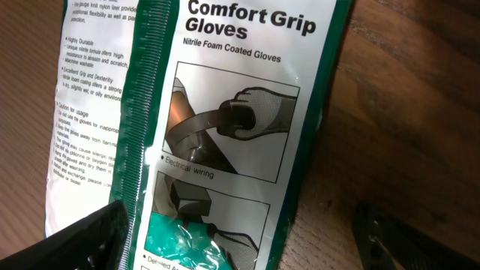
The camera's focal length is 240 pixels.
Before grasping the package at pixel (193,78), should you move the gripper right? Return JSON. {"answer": false}
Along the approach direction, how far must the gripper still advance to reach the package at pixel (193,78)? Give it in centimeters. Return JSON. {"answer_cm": 2.8}
